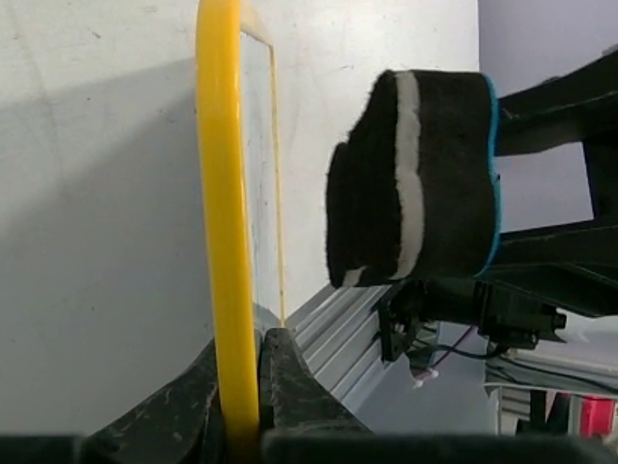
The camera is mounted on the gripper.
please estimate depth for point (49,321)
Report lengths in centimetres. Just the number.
25.5
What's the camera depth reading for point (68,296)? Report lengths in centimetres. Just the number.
26.4
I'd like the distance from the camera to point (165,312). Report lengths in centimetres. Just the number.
31.7
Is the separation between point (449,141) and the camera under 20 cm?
yep
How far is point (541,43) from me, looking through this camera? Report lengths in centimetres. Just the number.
75.8
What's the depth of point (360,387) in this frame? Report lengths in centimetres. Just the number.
53.5
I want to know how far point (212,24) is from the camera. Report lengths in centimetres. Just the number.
8.3
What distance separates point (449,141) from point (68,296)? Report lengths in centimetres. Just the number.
21.0
